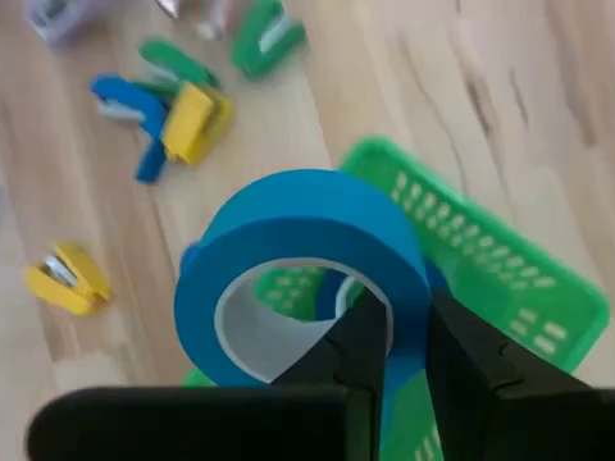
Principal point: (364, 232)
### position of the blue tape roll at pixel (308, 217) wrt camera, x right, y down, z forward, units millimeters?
-12, -3, 86

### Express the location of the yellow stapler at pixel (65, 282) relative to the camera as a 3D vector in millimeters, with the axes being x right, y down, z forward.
-151, 25, 208

